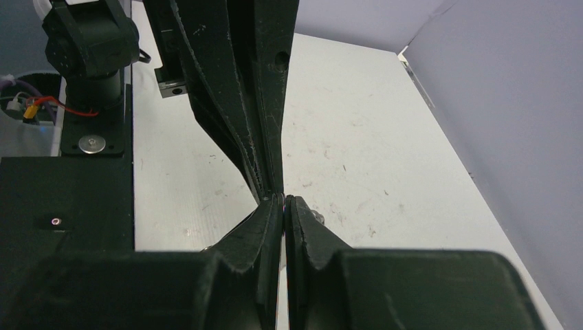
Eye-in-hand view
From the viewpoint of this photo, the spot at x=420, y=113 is 76.2 centimetres away.
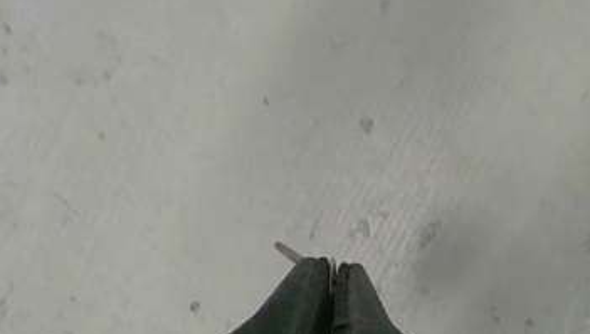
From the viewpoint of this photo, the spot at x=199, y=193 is 27.9 centimetres away.
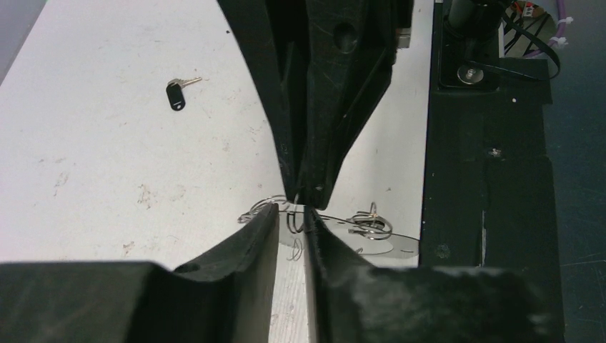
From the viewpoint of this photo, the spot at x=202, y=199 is 39.6 centimetres away.
